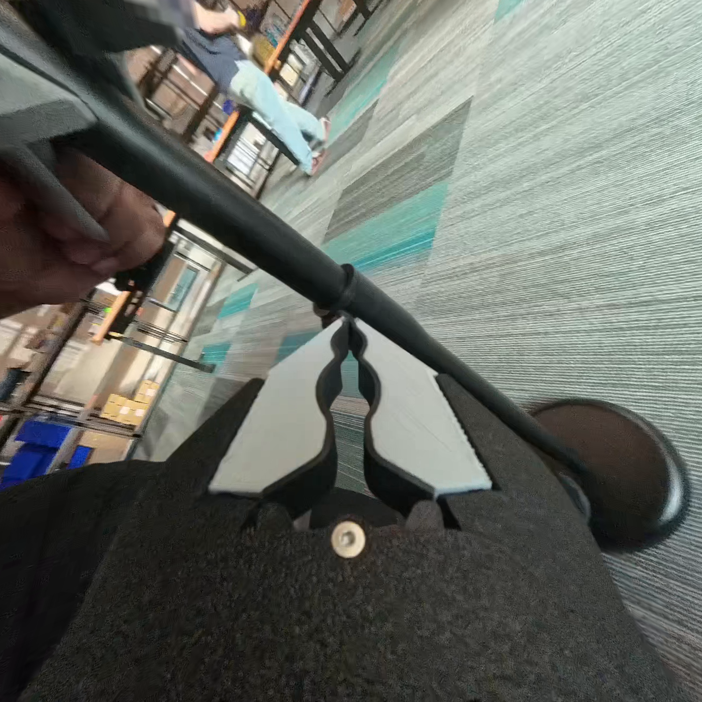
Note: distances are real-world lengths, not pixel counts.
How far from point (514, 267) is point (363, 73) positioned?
11.942ft

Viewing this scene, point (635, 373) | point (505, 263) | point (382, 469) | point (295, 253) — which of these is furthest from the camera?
point (505, 263)

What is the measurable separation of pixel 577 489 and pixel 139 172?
0.62 metres

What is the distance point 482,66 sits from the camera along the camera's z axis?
1.35m

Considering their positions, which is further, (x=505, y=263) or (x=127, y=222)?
(x=505, y=263)

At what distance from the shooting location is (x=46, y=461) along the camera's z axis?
3088mm

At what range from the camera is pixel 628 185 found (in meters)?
0.66

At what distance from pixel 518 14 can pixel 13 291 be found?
207.0 centimetres

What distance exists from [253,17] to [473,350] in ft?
21.88

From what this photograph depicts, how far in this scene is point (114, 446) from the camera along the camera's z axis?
355.0 cm

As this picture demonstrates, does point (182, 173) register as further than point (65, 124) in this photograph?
Yes

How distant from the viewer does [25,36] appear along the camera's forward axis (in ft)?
0.28

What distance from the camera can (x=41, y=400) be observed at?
3.35m

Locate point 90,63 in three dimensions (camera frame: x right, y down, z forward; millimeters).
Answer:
(-84, -92, 94)

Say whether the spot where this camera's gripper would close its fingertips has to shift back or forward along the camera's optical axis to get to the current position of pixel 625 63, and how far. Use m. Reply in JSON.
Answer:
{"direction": "forward", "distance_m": 0.641}

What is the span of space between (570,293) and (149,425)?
4.43 m

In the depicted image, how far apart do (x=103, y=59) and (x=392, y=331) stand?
156 millimetres

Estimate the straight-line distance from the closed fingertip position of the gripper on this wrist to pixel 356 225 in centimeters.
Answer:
165.3

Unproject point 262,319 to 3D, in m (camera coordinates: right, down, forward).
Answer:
(-0.657, -0.235, 2.192)

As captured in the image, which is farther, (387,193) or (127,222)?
(387,193)

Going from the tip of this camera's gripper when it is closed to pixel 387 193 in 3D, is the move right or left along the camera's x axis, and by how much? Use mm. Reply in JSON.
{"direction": "right", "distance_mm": 189}

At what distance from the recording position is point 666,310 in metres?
0.53

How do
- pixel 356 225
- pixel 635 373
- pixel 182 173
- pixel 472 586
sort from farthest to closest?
pixel 356 225
pixel 635 373
pixel 182 173
pixel 472 586

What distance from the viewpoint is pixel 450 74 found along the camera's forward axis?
1.56 metres

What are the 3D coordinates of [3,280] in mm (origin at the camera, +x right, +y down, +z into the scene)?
(-167, -34, 142)

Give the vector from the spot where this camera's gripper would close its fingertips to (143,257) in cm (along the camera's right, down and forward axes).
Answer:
(-12.0, -4.0, 1.8)

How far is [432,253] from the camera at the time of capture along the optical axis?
106.3 cm
